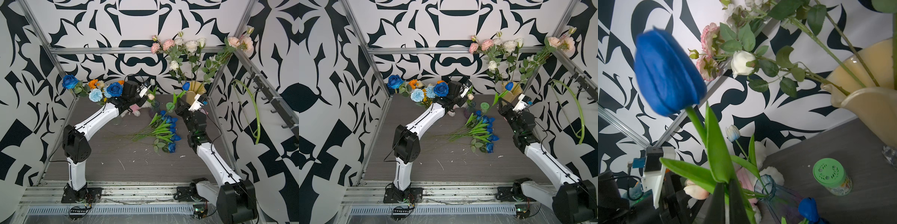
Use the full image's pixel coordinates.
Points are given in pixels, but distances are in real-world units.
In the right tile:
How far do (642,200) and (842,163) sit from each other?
0.486m

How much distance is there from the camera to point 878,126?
0.810ft

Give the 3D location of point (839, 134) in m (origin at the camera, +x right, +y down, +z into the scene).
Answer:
(0.293, 0.068, 0.444)

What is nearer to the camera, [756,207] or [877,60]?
[877,60]

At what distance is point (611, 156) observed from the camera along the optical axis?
59.1 centimetres

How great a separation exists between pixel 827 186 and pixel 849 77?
0.239m

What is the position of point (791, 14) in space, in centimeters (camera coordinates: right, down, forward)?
(8.7, -18.3, 26.6)

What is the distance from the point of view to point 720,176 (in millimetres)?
87

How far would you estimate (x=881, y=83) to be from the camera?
0.872 feet

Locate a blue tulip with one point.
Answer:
(669, 71)

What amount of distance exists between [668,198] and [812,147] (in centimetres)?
45.7

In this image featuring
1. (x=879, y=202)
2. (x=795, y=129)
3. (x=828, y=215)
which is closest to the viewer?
(x=879, y=202)

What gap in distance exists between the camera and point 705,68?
36.8 centimetres

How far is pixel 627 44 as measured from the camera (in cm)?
43.6

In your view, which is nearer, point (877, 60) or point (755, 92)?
point (877, 60)

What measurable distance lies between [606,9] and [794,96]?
2.195ft

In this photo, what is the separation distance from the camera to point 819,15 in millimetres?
249

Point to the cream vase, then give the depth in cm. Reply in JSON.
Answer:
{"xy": [880, 116], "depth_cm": 22.7}

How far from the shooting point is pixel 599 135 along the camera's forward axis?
0.594 m
